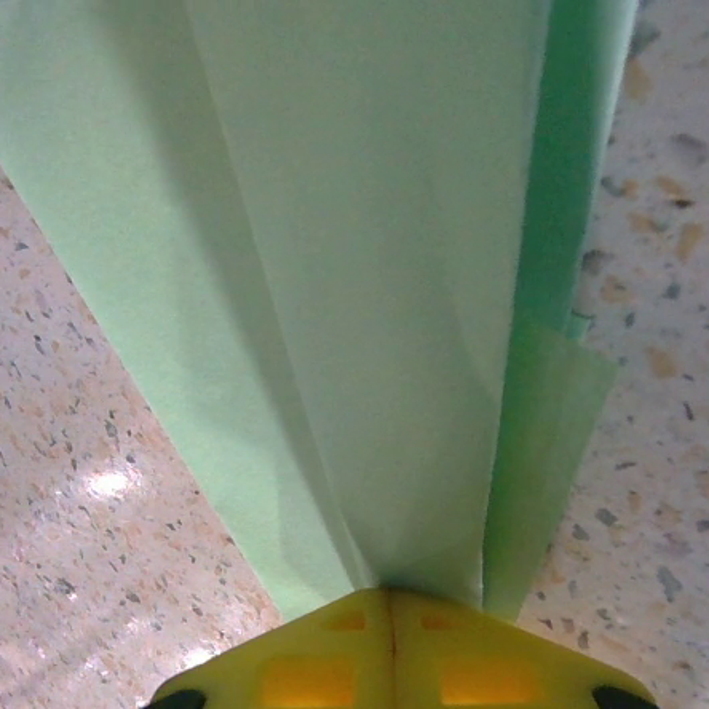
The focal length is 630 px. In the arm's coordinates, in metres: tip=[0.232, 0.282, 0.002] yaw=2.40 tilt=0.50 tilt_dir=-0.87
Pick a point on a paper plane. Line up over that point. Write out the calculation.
Paper plane: pixel (356, 272)
Where the gripper would land: (399, 620)
Gap right in the image ≈ -0.004 m
Gap up in the image ≈ 0.052 m
Image right, in the arm's axes = (cos(yaw), sin(yaw)) = (cos(2.40), sin(2.40)) = (-0.737, 0.675)
Image up, in the arm's axes = (-sin(yaw), cos(yaw)) = (-0.675, -0.737)
Move = gap right · image right + gap up · image up = -0.004 · (-0.737, 0.675) + 0.052 · (-0.675, -0.737) = (-0.032, -0.041) m
New position = tip + move = (0.232, 0.282) + (-0.032, -0.041) = (0.200, 0.241) m
Length of the move = √((-0.032)² + (-0.041)²) = 0.052 m
Lined up before the move (within 0.02 m)? 0.052 ≥ 0.02, so no
